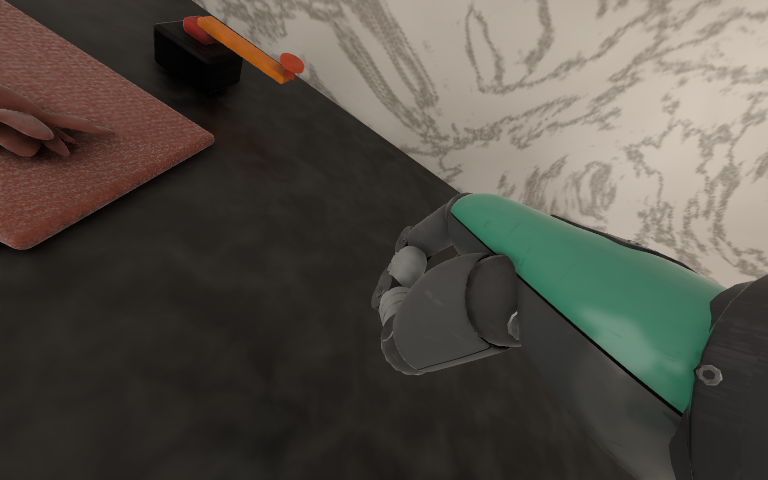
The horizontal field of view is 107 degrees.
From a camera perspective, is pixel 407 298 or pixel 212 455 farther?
pixel 212 455

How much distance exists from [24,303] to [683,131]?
38.46 inches

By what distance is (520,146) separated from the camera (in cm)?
66.9

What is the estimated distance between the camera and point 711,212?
0.649 m

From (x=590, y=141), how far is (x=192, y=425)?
2.641 feet

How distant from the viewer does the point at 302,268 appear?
376 mm

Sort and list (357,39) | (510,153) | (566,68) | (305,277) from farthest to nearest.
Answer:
1. (510,153)
2. (357,39)
3. (566,68)
4. (305,277)

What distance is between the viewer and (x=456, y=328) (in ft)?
0.320

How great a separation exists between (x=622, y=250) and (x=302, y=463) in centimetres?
30.6

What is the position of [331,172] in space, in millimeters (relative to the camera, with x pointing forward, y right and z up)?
(514, -93, 120)

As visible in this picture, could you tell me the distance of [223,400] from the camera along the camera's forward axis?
0.260 meters

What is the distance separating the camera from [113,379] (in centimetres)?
23.3

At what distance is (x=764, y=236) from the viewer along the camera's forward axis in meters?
0.651

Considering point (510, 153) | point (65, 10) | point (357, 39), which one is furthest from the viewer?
point (510, 153)

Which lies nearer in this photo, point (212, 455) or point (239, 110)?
point (212, 455)

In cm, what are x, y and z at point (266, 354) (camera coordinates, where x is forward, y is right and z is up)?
(29.8, -12.1, -11.8)

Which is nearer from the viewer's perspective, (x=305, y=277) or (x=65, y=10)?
(x=305, y=277)

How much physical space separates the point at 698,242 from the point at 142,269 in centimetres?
108.2

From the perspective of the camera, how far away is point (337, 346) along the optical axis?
1.118ft

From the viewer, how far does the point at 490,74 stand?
1.952 ft

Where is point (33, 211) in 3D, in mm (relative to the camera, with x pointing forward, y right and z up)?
(253, -307, 25)

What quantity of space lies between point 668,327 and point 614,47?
0.688 m

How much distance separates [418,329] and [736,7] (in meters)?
0.750
